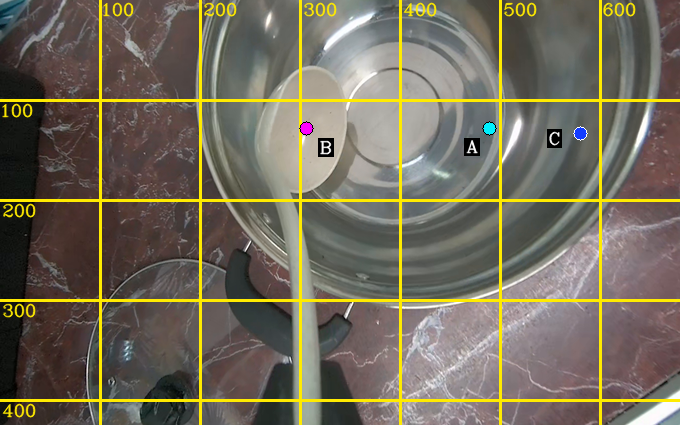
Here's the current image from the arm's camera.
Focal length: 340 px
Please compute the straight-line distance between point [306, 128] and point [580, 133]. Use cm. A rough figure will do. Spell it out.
Seventeen centimetres

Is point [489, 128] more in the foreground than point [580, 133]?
No

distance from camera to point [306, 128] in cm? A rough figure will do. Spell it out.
Twenty-five centimetres

